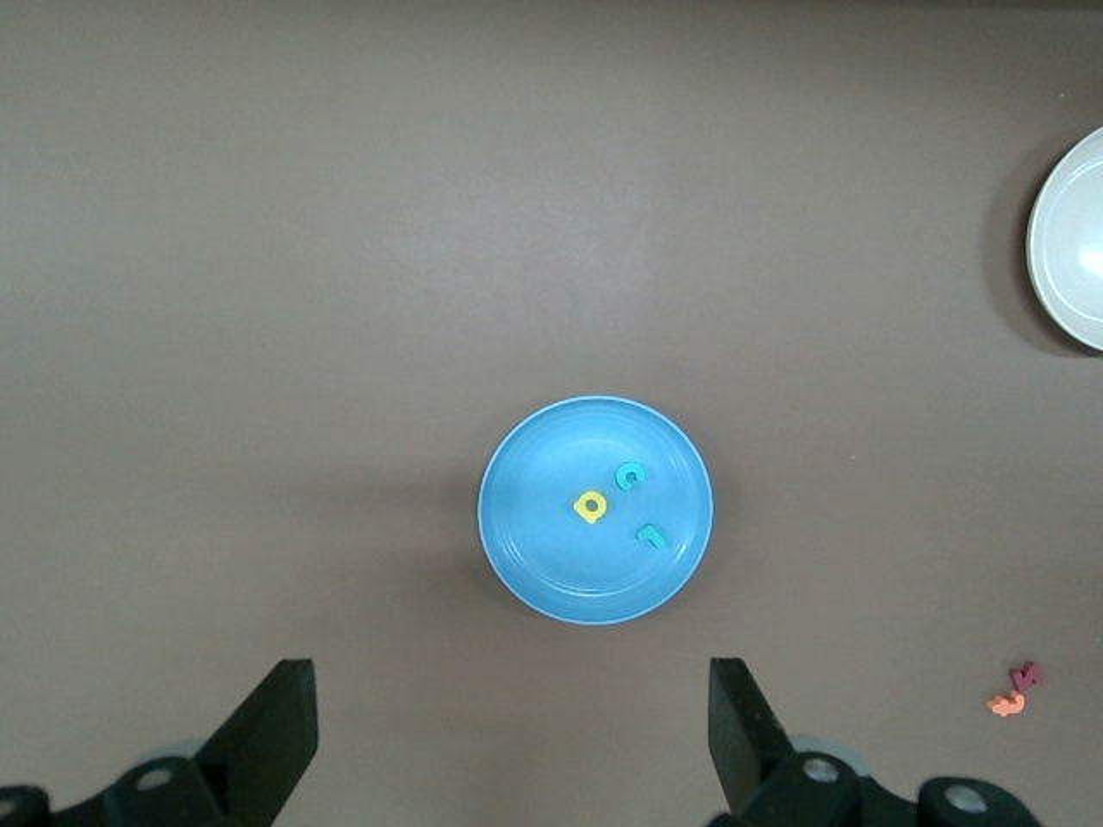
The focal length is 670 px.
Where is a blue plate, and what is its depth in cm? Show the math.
Location: (595, 498)
Edges: (478, 510), (712, 510)
Apparent span = 712 - 478 = 234 px
True span ≈ 19.8 cm
Depth = focal length * true span / apparent span = 670 * 19.8 / 234 = 56.7 cm
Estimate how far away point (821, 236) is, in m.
0.567
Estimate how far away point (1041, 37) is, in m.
0.555
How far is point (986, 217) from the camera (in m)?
0.570
